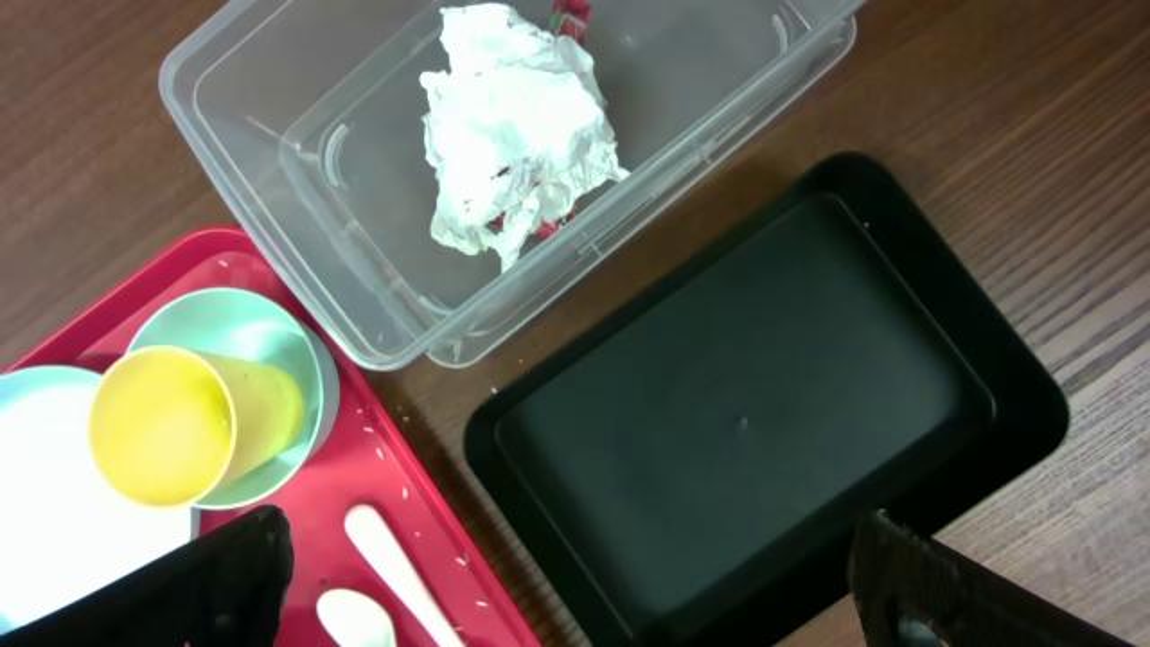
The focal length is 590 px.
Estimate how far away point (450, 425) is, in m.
0.353
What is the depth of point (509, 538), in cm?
34.6
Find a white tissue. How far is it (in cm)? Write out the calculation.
Location: (516, 135)
Endpoints: (427, 142), (609, 128)
Size in pixels = √((609 − 427)² + (142 − 128)²) = 183 px
Real size ≈ 10.0 cm
Distance = focal length × real size ÷ size in pixels = 590 × 10.0 ÷ 183 = 32.2 cm
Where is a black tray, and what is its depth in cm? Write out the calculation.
Location: (813, 387)
Endpoints: (551, 581), (973, 281)
Size in pixels = √((973 − 551)² + (581 − 281)²) = 518 px
Real size ≈ 27.7 cm
Distance = focal length × real size ÷ size in pixels = 590 × 27.7 ÷ 518 = 31.6 cm
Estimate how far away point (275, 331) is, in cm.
35.2
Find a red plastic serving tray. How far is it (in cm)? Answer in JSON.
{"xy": [365, 469], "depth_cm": 35.3}
